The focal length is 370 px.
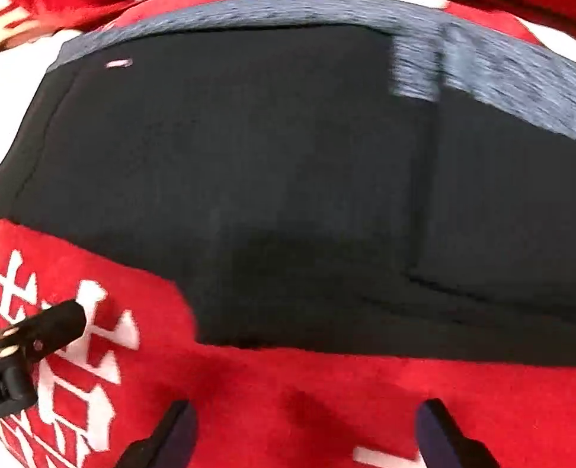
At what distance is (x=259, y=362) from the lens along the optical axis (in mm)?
176

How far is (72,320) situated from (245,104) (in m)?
0.153

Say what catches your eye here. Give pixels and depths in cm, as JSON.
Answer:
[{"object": "black pants", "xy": [362, 204], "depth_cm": 15.6}, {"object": "red blanket", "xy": [315, 412], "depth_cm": 16.3}]

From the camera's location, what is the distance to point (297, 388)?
0.550 feet

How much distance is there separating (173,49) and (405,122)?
0.159 m

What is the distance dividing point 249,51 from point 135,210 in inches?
4.44

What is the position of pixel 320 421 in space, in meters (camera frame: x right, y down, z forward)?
(0.015, 0.091, 0.161)

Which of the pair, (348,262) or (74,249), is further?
(74,249)

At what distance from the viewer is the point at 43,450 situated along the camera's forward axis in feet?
0.696

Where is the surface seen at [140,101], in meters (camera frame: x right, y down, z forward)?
(-0.095, -0.090, 0.214)

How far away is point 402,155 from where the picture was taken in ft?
0.519

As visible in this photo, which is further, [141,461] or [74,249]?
[74,249]

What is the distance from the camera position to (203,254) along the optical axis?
6.77 inches

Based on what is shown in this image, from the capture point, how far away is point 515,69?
143 mm

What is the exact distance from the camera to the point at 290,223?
0.161m

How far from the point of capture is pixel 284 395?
0.554 feet

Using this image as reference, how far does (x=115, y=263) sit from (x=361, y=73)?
178 millimetres

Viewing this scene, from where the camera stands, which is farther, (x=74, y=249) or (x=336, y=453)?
(x=74, y=249)
